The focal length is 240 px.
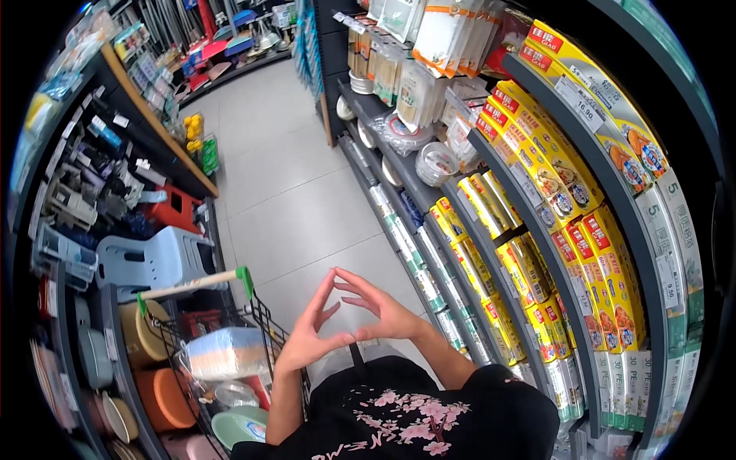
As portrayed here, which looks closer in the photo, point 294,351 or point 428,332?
point 294,351

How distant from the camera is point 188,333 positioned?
788 mm

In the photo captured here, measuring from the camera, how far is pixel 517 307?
592mm

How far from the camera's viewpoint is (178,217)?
3.513 ft

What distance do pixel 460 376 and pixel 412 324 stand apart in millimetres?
161

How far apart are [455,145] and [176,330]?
1.383 m

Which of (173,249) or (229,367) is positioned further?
(173,249)

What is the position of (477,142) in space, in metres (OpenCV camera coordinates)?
(0.246, -0.216, 0.489)

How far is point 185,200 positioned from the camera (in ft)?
3.988

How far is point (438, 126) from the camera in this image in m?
1.041

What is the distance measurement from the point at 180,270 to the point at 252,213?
92.1cm

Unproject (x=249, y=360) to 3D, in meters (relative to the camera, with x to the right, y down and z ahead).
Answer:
(-0.352, 0.359, 0.539)

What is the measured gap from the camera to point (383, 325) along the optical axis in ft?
1.070

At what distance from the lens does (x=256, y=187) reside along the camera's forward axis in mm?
1759

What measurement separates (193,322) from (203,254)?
0.438 metres

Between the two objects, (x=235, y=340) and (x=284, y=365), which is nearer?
(x=284, y=365)

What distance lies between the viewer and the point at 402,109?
2.831 feet

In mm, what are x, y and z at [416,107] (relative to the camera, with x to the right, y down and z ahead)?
(167, -484, 805)

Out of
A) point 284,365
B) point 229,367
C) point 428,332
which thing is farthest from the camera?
point 229,367

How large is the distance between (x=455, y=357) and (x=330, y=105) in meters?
1.572

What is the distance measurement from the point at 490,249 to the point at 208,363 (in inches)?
36.82

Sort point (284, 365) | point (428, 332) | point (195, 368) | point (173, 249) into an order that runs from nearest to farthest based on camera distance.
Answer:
point (284, 365)
point (428, 332)
point (195, 368)
point (173, 249)

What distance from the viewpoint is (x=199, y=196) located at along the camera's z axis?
1.418m
